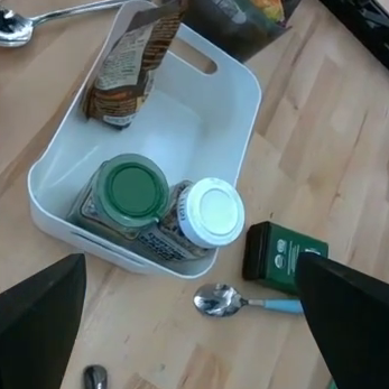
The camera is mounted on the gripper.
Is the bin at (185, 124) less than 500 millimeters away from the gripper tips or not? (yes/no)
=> yes
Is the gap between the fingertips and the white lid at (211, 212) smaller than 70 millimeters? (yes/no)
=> no
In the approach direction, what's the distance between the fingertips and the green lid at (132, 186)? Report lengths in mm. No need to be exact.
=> 104 millimeters
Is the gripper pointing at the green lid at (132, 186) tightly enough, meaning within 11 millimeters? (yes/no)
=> no
